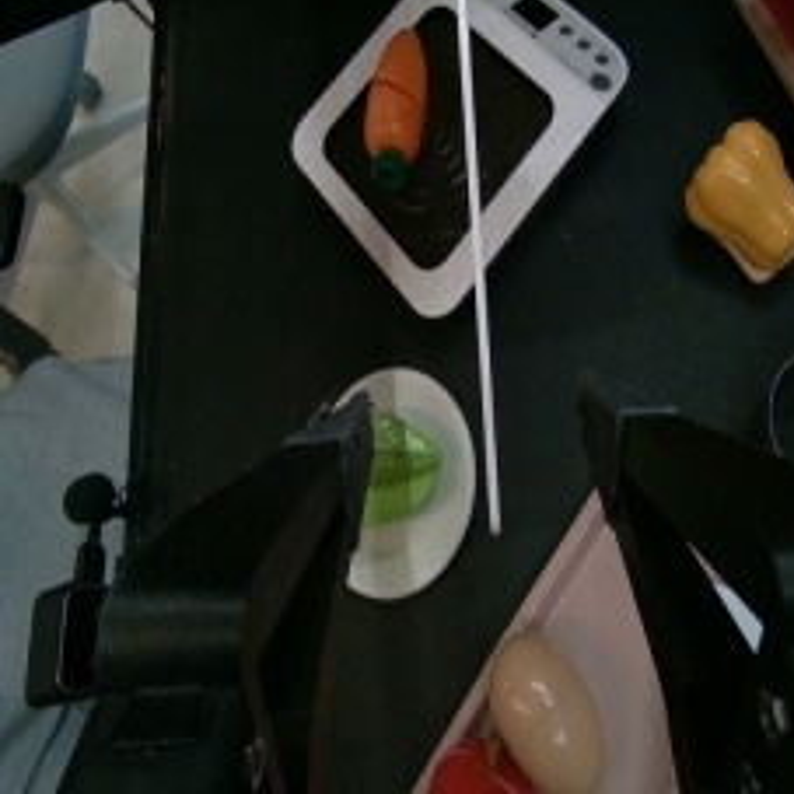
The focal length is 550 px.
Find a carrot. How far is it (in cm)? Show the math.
Position in the image: (397, 99)
Edge pixels: (369, 108), (424, 108)
Apparent size = 424 - 369 = 55 px
Real size ≈ 3.1 cm
Depth = focal length * real size / apparent size = 550 * 3.1 / 55 = 31.0 cm
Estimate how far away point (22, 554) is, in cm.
47.1
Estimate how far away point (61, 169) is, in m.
1.089
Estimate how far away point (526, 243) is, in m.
0.321
